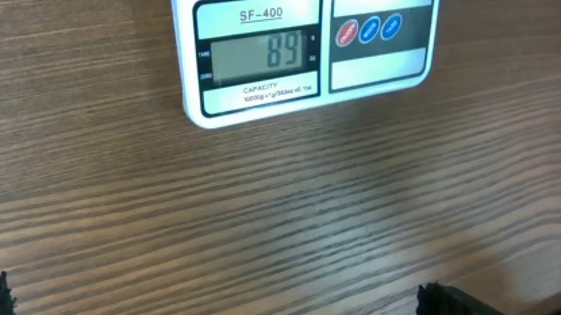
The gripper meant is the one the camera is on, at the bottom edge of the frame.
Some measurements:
<question>how do i move the hand so it points straight at the scale at (304,4), left/right and up/down
Answer in centimetres. Return JSON. Count left and down as positive.</question>
<answer>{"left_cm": -3.9, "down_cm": -4.1}</answer>
<question>Would the gripper still be short of the scale at (304,4) after advancing 10 cm in the direction it points? Return JSON.</question>
<answer>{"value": true}</answer>
